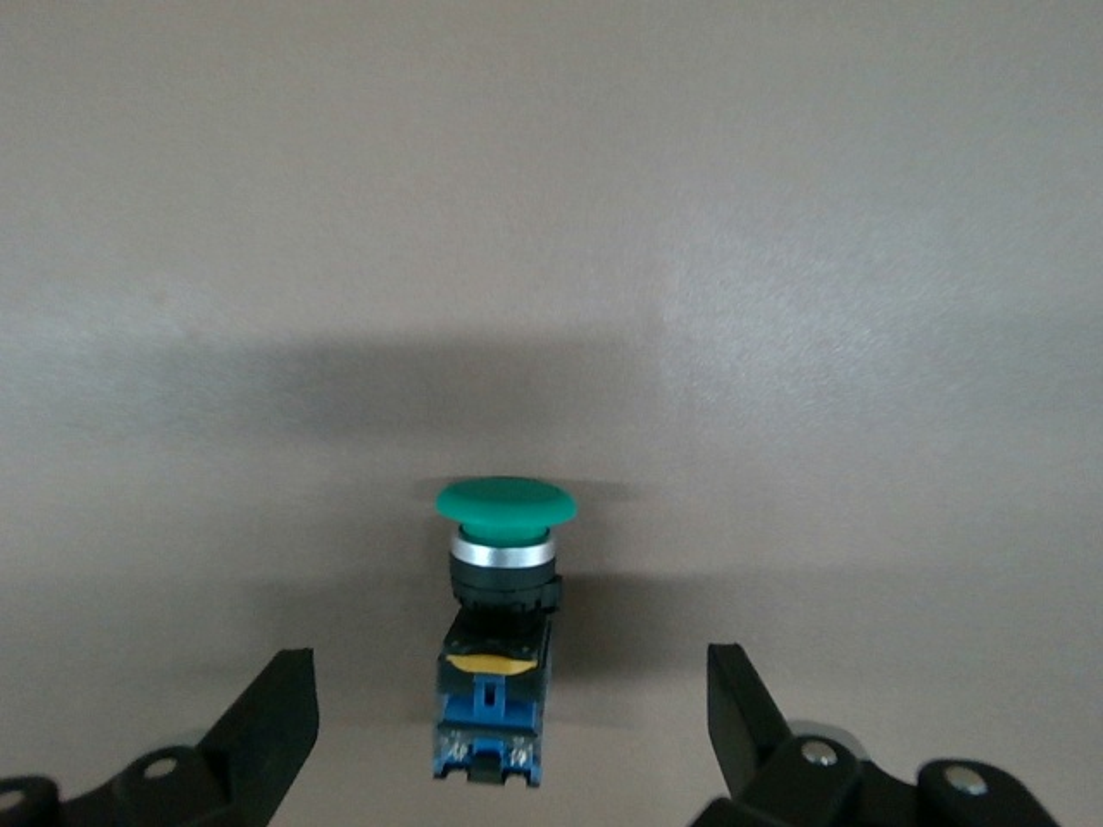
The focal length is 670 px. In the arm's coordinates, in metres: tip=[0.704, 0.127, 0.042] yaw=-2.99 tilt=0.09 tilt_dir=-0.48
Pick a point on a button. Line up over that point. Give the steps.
Button: pixel (497, 662)
Spot straight below the gripper: (518, 634)
Error right in the image ≈ -0.005 m
Error up in the image ≈ -0.005 m
Image right, in the arm's axes = (cos(yaw), sin(yaw)) = (cos(-2.99), sin(-2.99)) = (-0.989, -0.151)
Image up, in the arm's axes = (-sin(yaw), cos(yaw)) = (0.151, -0.989)
Move = error right * image right + error up * image up = -0.005 * (-0.989, -0.151) + (-0.005) * (0.151, -0.989) = (0.004, 0.006) m
Target = tip + move = (0.704, 0.127) + (0.004, 0.006) = (0.708, 0.133) m
Length of the move = sqrt(0.004^2 + 0.006^2) = 0.007 m
Already lined up (within 0.02 m)? 0.007 < 0.02, so yes
